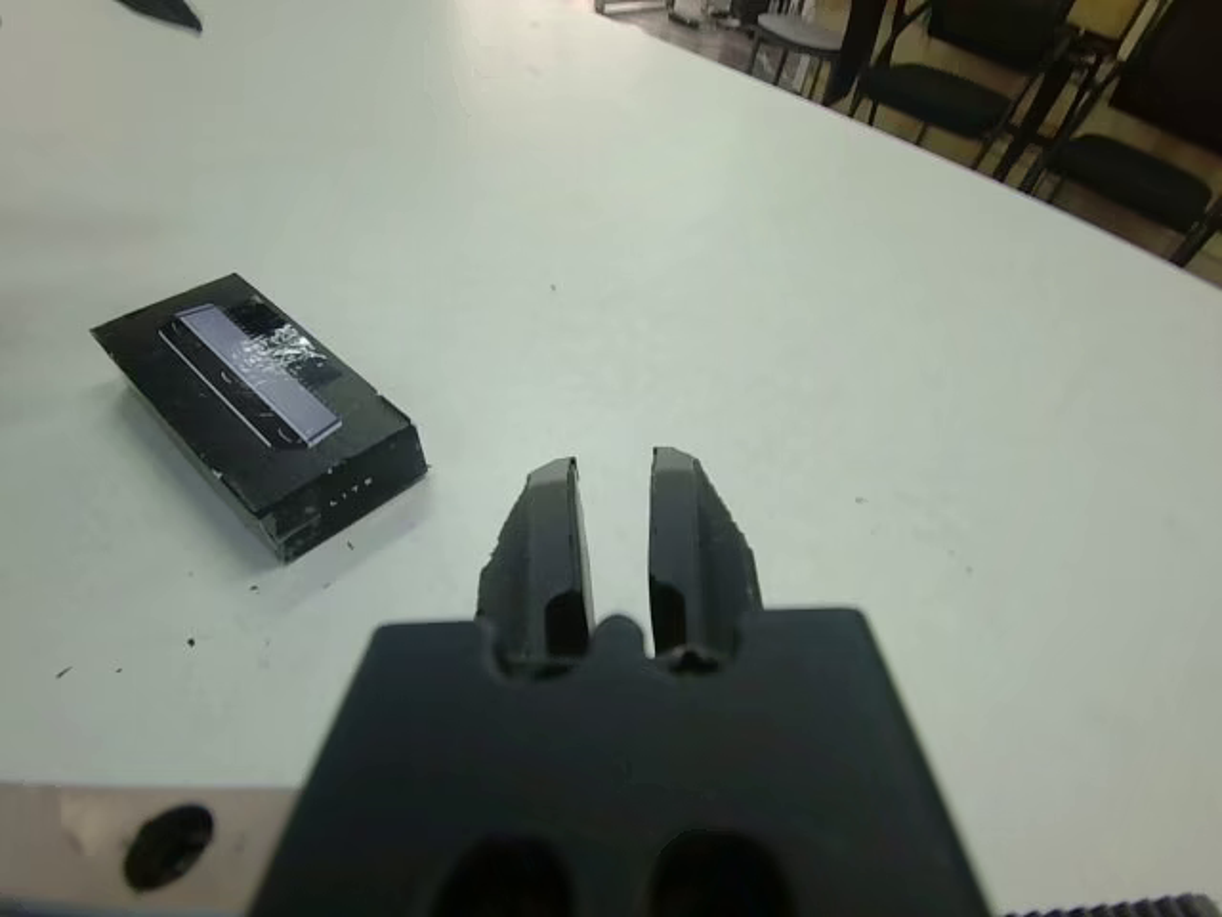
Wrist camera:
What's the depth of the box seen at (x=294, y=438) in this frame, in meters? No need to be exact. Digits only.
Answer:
0.18
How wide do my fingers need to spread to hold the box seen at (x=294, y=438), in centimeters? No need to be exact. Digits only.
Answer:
6
